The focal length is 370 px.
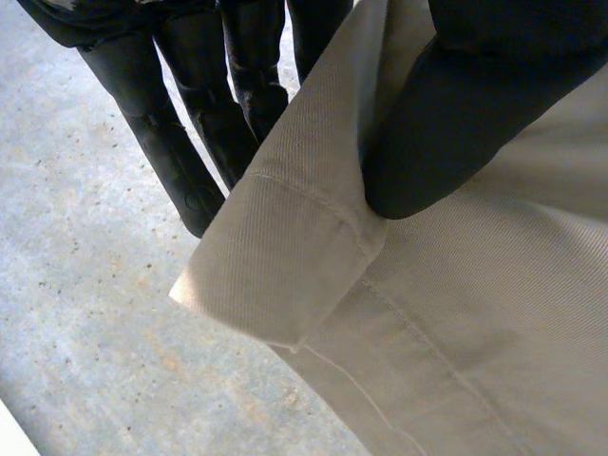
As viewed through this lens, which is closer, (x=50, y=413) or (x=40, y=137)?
(x=50, y=413)

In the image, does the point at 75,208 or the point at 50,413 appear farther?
the point at 75,208

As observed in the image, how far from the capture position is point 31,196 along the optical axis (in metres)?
0.693

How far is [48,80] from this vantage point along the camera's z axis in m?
0.773

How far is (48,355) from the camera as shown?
60.4 cm

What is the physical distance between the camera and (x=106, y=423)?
22.61 inches

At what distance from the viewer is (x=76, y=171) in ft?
2.327

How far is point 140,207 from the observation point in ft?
2.262

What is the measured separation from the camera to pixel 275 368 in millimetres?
605

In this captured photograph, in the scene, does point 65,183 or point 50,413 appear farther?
point 65,183

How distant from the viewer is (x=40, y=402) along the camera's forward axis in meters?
0.583

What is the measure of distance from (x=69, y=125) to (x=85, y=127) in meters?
0.033

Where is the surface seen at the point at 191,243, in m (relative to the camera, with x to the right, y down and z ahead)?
(-0.205, 0.023, 0.672)

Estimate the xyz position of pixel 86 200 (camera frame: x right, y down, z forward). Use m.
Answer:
(-0.407, -0.057, 0.691)

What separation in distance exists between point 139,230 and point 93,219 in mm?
89

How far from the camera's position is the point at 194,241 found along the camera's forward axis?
0.674m

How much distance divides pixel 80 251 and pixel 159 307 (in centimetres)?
18.1

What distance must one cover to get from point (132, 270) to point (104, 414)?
0.758 feet

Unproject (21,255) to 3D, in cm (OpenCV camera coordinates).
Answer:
(-50.4, 4.2, 65.6)

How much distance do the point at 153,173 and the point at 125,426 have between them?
0.434 metres

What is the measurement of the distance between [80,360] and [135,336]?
0.092 meters
